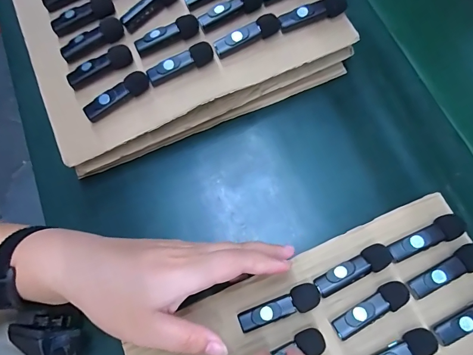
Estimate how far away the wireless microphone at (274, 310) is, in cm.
27.3
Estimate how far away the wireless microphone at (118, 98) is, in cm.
31.9
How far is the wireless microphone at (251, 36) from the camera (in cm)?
32.5
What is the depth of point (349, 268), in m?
0.271
